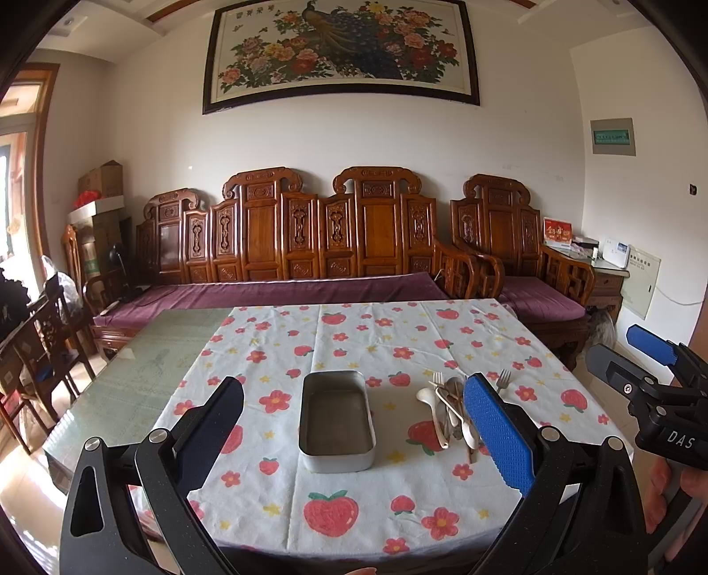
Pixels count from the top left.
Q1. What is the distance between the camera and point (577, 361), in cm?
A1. about 125.0 centimeters

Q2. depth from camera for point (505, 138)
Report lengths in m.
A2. about 1.379 meters

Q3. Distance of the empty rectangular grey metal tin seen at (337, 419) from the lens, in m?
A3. about 0.486 meters

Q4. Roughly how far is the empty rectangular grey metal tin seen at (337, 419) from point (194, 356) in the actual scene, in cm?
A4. about 46.6 centimeters

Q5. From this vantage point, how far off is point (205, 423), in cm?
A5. about 7.7 centimeters

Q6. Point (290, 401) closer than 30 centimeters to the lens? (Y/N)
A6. N

